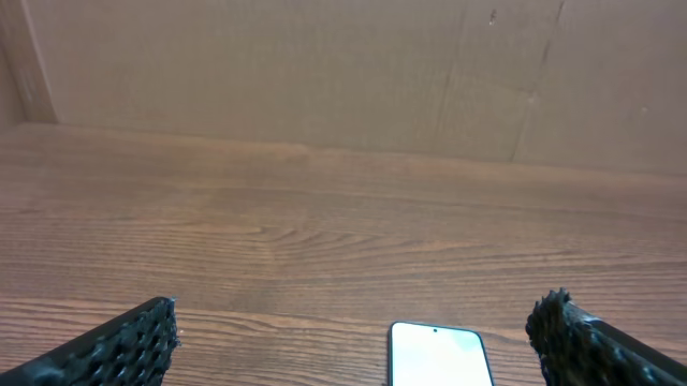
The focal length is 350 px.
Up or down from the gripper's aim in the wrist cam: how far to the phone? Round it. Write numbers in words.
down sixteen centimetres

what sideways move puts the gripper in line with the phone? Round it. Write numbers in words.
right seven centimetres

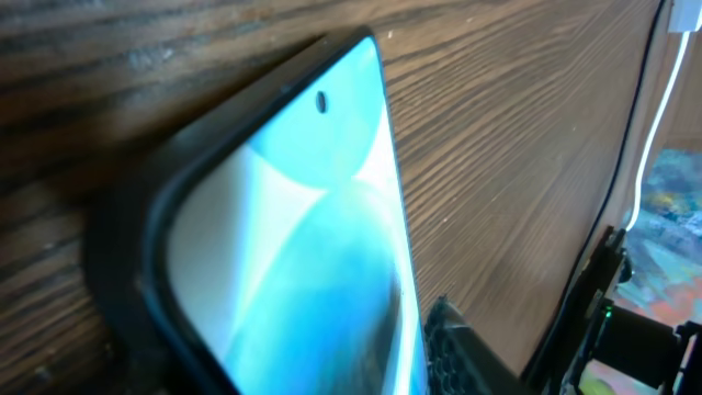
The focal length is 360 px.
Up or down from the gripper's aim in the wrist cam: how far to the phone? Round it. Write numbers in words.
up four centimetres

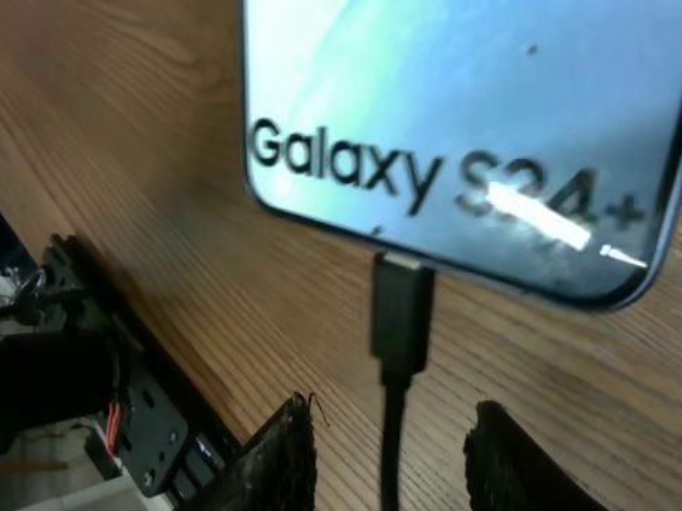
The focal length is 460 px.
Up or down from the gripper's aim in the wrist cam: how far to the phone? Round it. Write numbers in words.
up six centimetres

